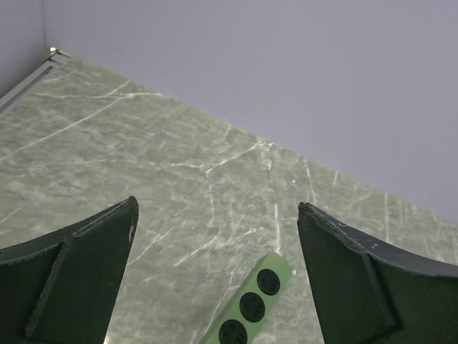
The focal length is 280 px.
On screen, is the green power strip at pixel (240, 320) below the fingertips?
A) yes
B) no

A)

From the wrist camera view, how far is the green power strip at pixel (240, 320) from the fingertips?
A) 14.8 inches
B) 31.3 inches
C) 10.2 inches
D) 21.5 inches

C)

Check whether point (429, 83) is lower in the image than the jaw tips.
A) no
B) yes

A)

